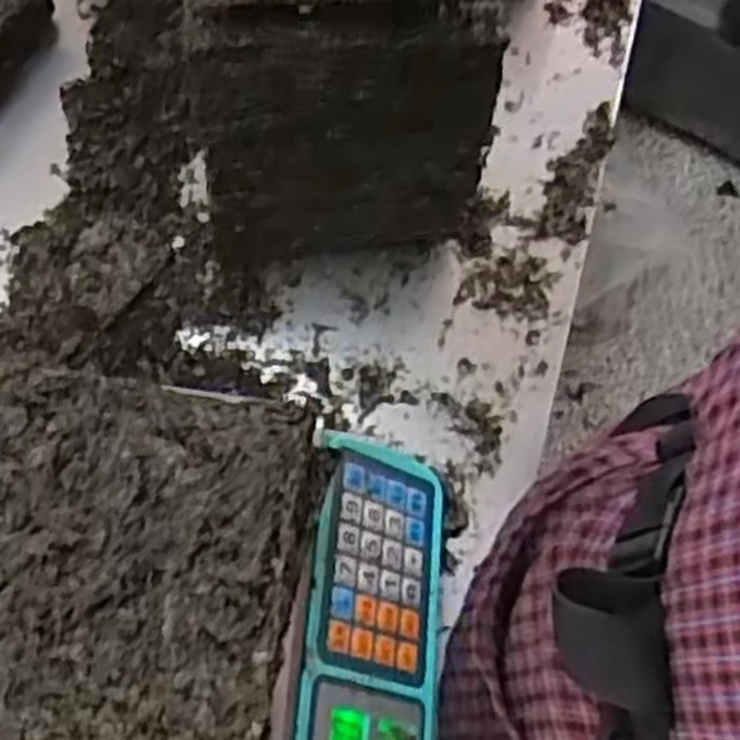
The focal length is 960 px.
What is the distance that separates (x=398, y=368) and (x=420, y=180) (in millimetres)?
150

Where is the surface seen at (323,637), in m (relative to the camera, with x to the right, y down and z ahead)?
(-0.027, 0.143, 0.533)

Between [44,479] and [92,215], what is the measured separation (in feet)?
1.20

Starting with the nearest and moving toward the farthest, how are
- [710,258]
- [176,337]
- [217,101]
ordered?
[217,101], [176,337], [710,258]

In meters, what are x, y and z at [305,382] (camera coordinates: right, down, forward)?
(-0.052, 0.008, 0.747)

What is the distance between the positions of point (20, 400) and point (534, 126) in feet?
1.90

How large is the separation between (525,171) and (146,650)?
57.7 cm

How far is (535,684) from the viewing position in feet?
1.58

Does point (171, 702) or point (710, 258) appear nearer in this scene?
point (171, 702)

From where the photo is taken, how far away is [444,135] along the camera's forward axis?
66.0cm

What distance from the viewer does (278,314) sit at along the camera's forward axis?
766mm

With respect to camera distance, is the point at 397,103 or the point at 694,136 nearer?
the point at 397,103

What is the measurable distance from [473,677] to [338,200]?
0.34 metres

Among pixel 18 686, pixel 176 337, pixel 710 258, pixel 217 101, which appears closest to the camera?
pixel 18 686

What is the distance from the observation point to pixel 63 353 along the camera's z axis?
2.354 feet

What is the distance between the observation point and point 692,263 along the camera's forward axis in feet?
5.67

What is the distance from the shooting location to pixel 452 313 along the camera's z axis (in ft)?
2.59

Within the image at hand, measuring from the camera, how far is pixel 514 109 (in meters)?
0.89

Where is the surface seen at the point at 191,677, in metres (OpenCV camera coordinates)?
(-0.080, 0.135, 0.431)

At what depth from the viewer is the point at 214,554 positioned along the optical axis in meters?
0.45

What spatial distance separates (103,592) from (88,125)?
50.5 centimetres

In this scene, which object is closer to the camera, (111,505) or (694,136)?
(111,505)

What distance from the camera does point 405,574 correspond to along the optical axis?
0.58 meters
